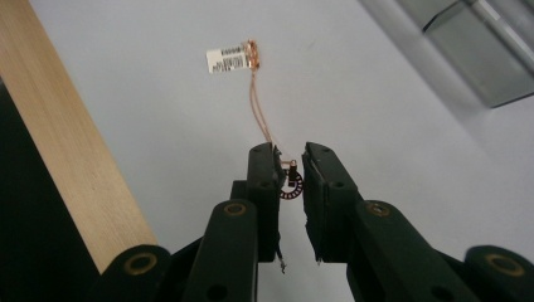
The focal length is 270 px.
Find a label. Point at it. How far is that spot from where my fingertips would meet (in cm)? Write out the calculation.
Where the fingertips would meet: at (288, 166), depth ~ 11.2 cm
Label: at (227, 59), depth ~ 18.5 cm
Ahead = object depth - fingertip depth = 18.5 - 11.2 = 7.3 cm
Right of the fingertips ~ -3.5 cm
Down from the fingertips ~ -6.8 cm
Total distance = sqrt(ahead**2 + right**2 + down**2) = sqrt(7.3**2 + (-3.5)**2 + (-6.8)**2) = 10.6 cm
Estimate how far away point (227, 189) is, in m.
0.174
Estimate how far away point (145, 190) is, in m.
0.176
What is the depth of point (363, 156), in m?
0.171
